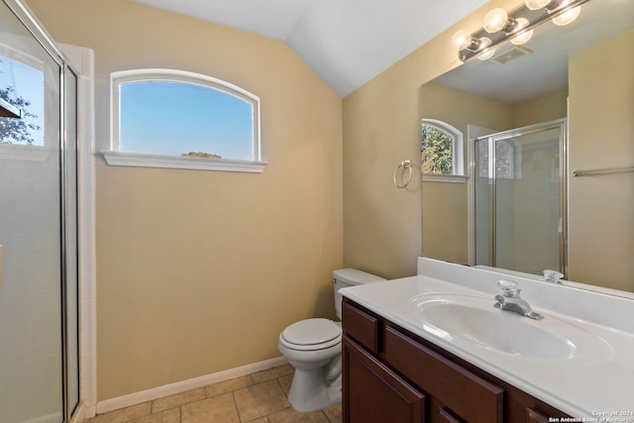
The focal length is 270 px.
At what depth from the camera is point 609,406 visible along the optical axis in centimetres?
52

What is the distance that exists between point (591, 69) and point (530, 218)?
0.57 m

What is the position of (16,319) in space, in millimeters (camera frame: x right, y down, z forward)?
(-1430, 514, 1275)

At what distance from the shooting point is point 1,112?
107 centimetres

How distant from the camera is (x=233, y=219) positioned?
197 centimetres

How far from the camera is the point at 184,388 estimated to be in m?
1.84

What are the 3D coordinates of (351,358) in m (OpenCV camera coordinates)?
(0.16, 0.68, 1.24)

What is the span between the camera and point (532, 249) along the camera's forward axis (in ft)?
3.69

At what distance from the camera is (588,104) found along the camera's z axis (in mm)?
960

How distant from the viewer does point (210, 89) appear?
199 centimetres

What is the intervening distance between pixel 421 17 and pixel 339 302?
1.88 m

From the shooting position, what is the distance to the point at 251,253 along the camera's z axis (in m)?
2.03

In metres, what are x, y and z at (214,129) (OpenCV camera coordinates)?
(-0.77, -0.62, 2.01)

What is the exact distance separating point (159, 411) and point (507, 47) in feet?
8.93

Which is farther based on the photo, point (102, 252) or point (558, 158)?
point (102, 252)

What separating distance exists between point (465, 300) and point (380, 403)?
21.4 inches

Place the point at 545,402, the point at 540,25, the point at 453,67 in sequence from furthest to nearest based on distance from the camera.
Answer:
1. the point at 453,67
2. the point at 540,25
3. the point at 545,402

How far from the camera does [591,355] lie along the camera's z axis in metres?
0.72

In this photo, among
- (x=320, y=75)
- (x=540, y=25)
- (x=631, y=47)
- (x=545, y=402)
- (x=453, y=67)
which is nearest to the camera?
(x=545, y=402)

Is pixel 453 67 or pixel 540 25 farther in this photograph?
pixel 453 67

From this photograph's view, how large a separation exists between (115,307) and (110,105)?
126cm

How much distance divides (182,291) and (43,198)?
2.99 feet

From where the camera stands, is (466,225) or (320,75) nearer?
(466,225)
